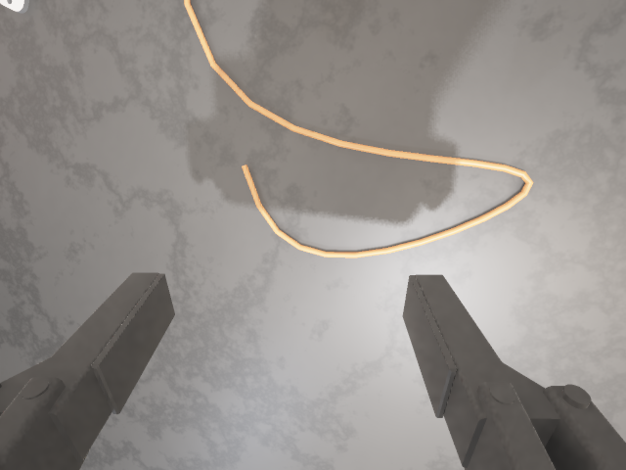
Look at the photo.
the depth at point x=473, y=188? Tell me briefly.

That's 169 mm.

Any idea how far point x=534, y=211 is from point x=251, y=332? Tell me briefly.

That's roughly 179 mm.

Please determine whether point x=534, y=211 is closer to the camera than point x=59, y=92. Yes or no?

yes

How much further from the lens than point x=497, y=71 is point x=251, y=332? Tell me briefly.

My estimate is 64 mm.

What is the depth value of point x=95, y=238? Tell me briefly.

About 231 mm from the camera.

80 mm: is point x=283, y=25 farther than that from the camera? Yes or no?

yes

